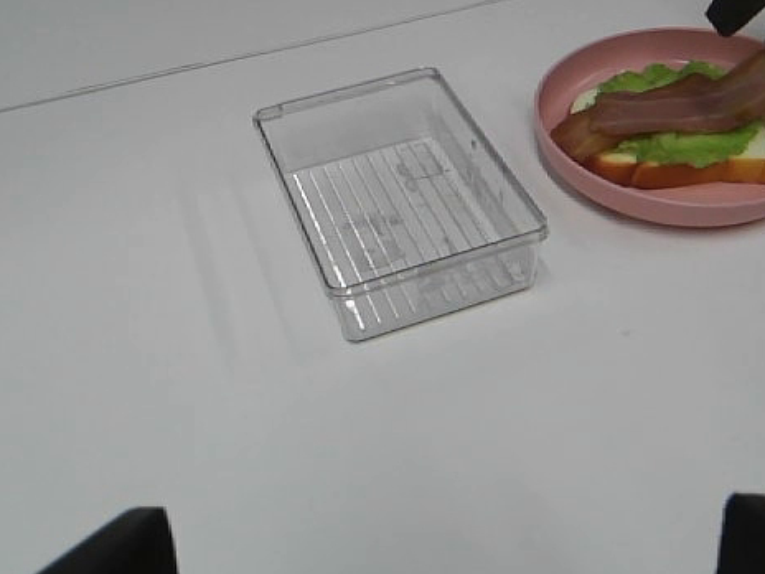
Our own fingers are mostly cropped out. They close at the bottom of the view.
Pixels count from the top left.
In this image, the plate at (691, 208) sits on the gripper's right.
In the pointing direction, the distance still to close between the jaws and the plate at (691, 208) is 40 centimeters.
